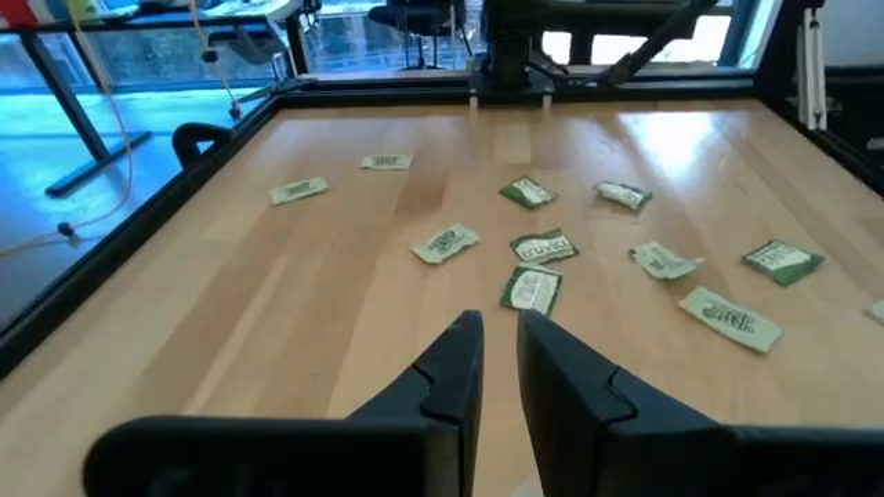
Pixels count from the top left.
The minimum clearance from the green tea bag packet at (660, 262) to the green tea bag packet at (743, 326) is 0.7 in.
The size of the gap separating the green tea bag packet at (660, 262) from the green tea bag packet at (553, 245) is 1.7 in.
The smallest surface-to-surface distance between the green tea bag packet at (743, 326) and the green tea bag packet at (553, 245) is 3.5 in.
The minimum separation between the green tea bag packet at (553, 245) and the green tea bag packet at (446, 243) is 1.1 in.
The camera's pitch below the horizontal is 37°.
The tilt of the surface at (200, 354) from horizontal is 0°.
